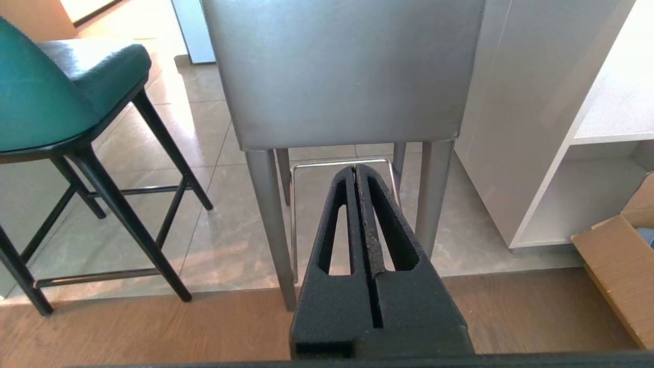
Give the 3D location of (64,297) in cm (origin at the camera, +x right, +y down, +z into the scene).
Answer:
(-81.5, 34.1, 98.3)

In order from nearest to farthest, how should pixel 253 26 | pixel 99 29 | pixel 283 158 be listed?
pixel 253 26 → pixel 283 158 → pixel 99 29

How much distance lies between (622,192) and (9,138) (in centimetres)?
154.9

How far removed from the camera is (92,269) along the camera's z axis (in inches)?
41.56

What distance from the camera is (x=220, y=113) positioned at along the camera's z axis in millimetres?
1765

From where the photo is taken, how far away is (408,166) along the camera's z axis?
1.377 meters

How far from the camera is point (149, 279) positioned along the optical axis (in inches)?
40.12

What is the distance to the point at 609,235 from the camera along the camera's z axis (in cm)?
82.9

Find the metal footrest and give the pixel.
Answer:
[340, 162]

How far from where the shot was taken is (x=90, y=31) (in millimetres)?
2967

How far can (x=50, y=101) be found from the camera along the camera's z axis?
55.1 centimetres

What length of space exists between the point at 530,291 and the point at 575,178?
435 mm

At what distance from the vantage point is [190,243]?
1.121 meters

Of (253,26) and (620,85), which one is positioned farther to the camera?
(620,85)

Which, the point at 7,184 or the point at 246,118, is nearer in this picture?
the point at 246,118

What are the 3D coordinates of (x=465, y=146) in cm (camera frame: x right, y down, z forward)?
(48.2, -13.9, 117.9)

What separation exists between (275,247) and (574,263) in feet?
2.999

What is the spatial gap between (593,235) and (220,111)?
1690 mm
